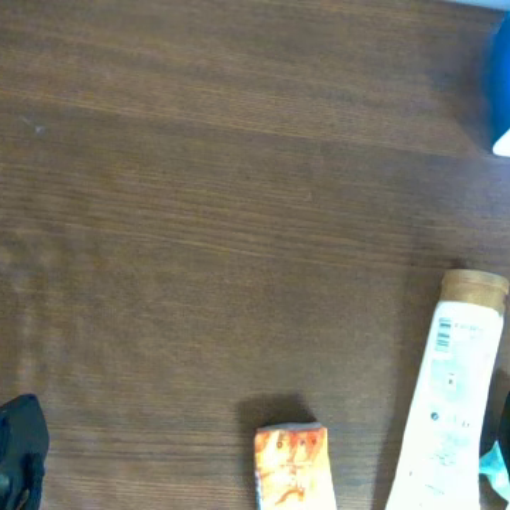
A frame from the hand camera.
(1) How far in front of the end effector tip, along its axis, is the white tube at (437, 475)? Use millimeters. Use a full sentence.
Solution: Along the tool axis, the white tube at (437, 475) sits beyond the tool tip by 162 millimetres.
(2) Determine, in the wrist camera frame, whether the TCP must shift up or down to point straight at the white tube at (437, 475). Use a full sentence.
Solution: To point straight at the white tube at (437, 475), the robot's hand shifts in its camera picture down.
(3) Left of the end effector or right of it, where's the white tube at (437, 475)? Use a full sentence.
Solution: The lateral correction needed for the white tube at (437, 475) is to the right.
